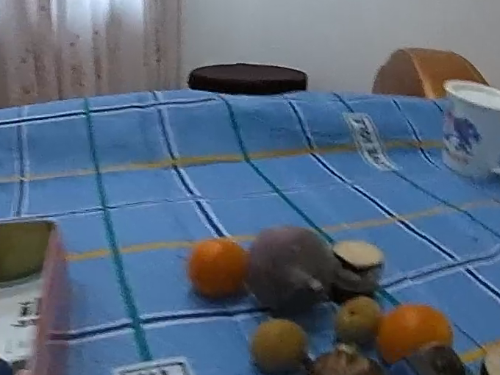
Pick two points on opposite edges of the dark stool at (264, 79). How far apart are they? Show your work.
True size ≈ 58.0 cm
Edge pixels: (188, 77), (307, 81)
Apparent size = sqrt((307 - 188)^2 + (81 - 77)^2) = 119 px
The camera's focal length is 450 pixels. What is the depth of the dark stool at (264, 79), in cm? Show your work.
Distance = focal length * true size / apparent size = 450 * 58.0 / 119 = 219.3 cm
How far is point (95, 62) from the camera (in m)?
1.808
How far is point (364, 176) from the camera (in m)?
0.442
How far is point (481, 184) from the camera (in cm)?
43.6
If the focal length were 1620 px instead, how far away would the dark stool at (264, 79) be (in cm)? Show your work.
Distance = focal length * true size / apparent size = 1620 * 58.0 / 119 = 789.6 cm
